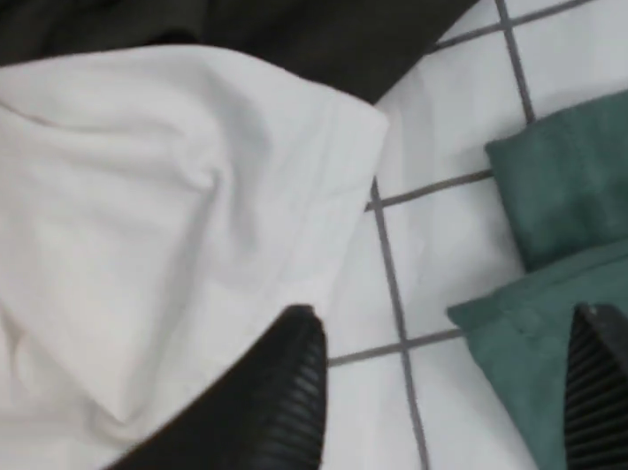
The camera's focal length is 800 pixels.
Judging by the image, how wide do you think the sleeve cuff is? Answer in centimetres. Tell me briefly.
roughly 2.2 cm
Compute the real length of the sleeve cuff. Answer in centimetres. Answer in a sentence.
It's about 3.4 cm long.
